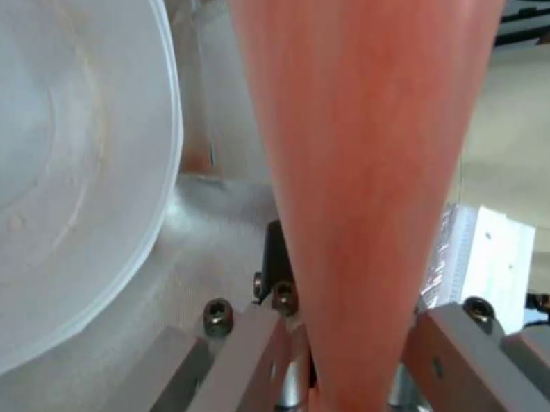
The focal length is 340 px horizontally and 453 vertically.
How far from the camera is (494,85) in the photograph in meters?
0.500

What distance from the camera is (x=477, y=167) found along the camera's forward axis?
19.54 inches

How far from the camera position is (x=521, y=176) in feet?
1.538

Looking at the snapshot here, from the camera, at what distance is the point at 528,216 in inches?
18.38

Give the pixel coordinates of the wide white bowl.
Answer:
[44,175]

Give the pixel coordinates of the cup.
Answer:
(369, 175)
